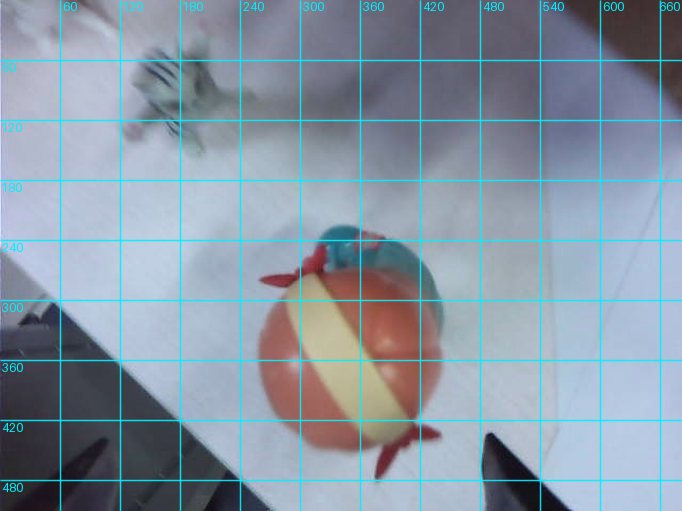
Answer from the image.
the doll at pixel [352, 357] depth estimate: 10 cm
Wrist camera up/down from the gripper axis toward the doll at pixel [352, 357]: up
